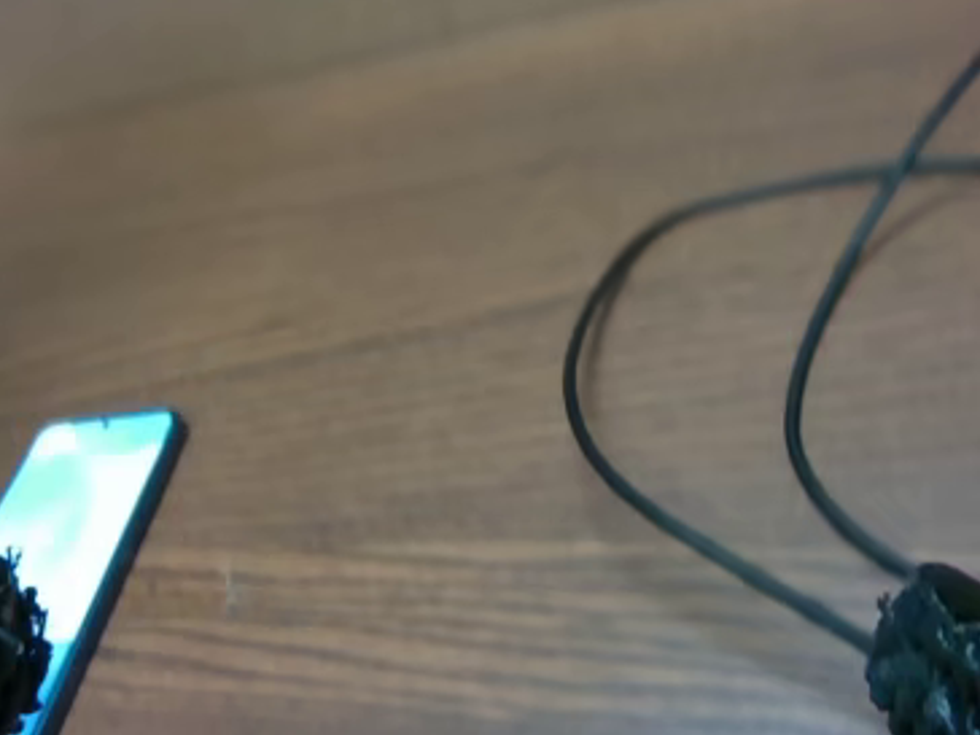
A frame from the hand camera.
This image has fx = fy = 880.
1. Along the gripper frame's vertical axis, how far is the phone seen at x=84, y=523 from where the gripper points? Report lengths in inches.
down 5.9
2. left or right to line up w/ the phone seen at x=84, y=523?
left
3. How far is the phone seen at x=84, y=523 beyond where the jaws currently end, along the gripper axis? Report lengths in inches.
7.6
